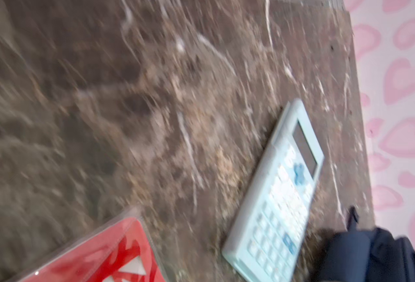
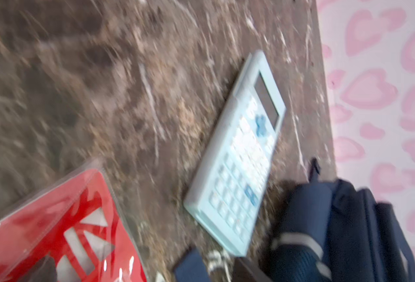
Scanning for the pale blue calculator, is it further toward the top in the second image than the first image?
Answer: yes
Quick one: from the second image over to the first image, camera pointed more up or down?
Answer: up
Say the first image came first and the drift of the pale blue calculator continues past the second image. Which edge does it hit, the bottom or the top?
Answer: the top
